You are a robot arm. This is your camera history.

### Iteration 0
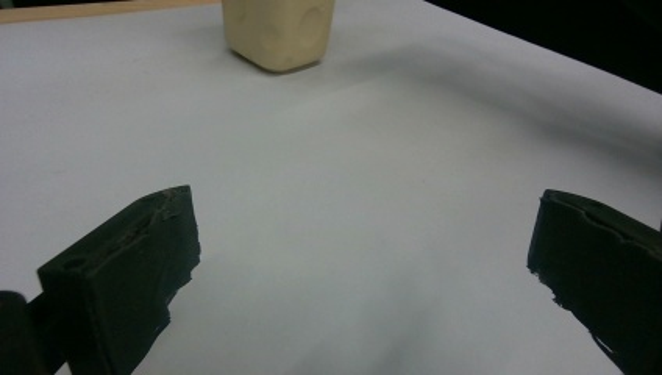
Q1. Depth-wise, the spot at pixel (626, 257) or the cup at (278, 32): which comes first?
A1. the spot at pixel (626, 257)

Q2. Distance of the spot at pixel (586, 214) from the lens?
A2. 7.3 cm

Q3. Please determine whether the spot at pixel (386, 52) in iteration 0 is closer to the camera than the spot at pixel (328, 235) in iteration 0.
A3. no

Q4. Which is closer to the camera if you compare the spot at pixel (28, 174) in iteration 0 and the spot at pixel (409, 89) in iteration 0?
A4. the spot at pixel (28, 174) in iteration 0


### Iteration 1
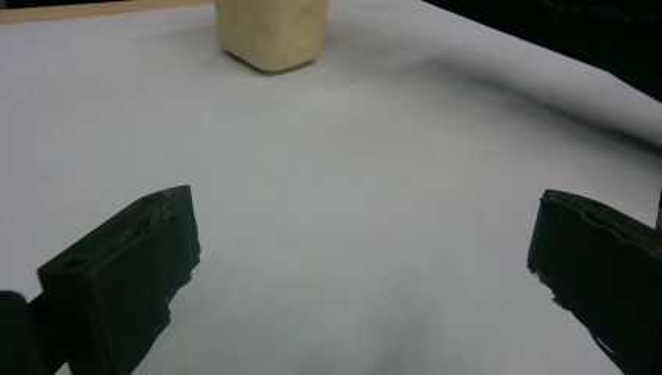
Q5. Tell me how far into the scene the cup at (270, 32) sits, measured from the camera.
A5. 28.0 cm

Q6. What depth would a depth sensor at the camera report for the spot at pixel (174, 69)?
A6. 28.7 cm

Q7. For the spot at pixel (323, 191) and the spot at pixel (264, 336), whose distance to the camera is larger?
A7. the spot at pixel (323, 191)

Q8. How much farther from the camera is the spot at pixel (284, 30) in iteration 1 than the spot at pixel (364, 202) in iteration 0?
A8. 7.4 cm

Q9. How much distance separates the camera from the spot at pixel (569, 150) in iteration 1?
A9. 30.1 cm

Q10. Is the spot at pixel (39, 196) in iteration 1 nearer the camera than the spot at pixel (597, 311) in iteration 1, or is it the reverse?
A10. the spot at pixel (597, 311) in iteration 1

